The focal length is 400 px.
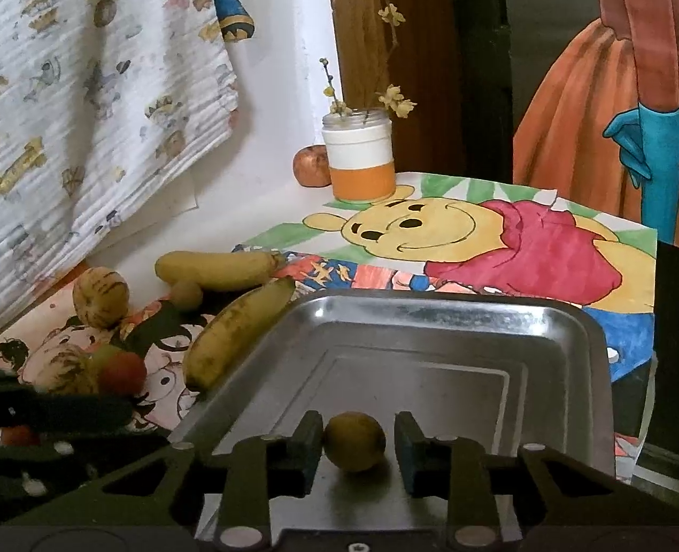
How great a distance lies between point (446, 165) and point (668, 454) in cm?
81.6

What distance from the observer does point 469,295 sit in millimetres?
243

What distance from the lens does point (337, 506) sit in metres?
0.151

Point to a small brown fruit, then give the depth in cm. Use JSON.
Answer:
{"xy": [187, 294], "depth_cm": 31.1}

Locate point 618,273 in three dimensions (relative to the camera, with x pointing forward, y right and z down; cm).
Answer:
(28.3, 23.8, -0.9)

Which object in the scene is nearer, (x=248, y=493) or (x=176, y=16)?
(x=248, y=493)

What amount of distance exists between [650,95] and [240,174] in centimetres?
62.7

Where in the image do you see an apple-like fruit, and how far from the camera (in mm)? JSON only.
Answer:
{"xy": [312, 166], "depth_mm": 543}

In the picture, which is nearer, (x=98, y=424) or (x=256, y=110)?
(x=98, y=424)

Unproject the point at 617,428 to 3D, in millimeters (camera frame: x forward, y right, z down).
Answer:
(150, 136, 70)

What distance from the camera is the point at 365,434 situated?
0.135m

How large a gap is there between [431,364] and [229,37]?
0.486 meters

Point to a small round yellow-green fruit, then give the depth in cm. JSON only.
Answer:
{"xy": [354, 439], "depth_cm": 13.3}

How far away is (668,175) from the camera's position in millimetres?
454

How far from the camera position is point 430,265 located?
324 mm

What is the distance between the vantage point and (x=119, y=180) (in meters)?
0.389

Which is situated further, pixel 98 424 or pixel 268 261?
pixel 268 261

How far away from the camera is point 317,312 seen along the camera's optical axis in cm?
27.7

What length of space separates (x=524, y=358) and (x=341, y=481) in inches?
4.74

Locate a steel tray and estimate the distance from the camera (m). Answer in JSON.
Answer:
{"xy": [576, 331], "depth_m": 0.195}

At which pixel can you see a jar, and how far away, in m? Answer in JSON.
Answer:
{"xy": [360, 160], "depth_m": 0.455}

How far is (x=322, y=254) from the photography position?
1.232 feet
